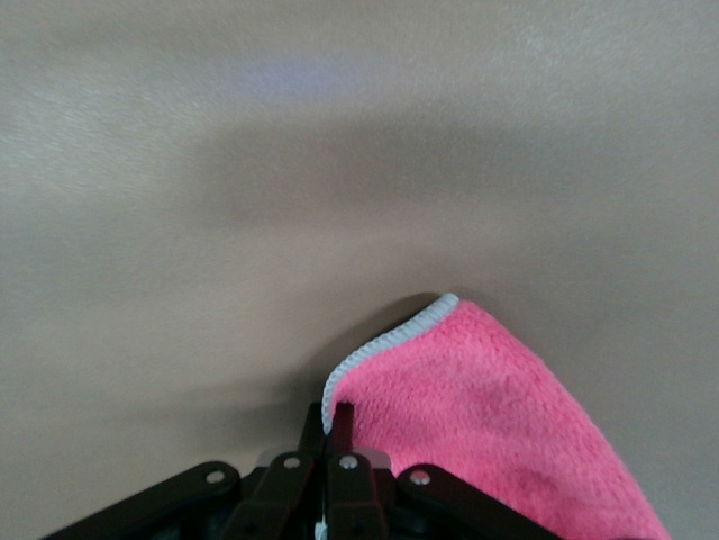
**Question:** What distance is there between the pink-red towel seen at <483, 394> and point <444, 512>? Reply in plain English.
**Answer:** It's about 0.061 m.

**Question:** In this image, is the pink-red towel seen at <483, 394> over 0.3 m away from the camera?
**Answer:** No.

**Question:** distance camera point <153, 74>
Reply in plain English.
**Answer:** Somewhere near 0.124 m.

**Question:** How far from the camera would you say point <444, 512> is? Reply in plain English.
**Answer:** Close to 0.097 m.

